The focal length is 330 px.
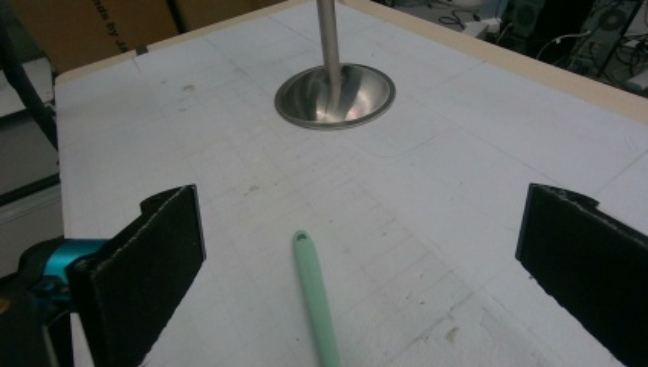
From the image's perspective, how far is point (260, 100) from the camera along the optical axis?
16.49 inches

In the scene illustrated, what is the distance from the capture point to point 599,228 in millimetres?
63

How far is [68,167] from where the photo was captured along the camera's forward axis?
362mm

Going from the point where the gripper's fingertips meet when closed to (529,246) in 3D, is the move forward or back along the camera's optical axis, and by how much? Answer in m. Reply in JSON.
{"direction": "back", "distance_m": 0.031}

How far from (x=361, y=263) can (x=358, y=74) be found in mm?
268

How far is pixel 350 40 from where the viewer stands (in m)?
0.51

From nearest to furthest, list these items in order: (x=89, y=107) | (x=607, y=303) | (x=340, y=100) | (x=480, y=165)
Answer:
(x=607, y=303) < (x=480, y=165) < (x=340, y=100) < (x=89, y=107)

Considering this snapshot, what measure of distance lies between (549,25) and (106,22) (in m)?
1.97

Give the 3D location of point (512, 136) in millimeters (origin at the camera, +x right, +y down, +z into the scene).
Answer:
(183, -45, 322)

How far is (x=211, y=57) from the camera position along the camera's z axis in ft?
1.72

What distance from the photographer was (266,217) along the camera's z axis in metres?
0.28

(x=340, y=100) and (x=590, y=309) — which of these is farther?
(x=340, y=100)

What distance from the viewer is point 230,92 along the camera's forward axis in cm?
43.9

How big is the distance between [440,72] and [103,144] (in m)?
0.42

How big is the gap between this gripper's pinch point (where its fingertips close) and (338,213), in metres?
0.17

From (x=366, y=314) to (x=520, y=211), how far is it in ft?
0.49

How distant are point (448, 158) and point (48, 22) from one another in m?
1.88

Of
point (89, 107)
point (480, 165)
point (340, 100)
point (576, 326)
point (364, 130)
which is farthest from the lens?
point (89, 107)

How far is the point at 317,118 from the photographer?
0.37 meters

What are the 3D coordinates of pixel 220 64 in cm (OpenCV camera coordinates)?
(-15.6, -17.8, 50.2)

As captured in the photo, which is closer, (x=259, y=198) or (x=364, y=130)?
(x=259, y=198)

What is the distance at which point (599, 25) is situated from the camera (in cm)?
131.6

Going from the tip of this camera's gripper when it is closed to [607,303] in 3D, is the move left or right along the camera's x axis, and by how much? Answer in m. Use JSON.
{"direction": "right", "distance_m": 0.046}

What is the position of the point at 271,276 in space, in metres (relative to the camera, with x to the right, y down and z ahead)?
(-0.039, 0.068, 0.243)

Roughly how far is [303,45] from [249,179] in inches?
11.66

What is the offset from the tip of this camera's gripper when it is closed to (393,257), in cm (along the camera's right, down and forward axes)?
(4.2, 4.8, 13.1)

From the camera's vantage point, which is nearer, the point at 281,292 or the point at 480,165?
the point at 281,292
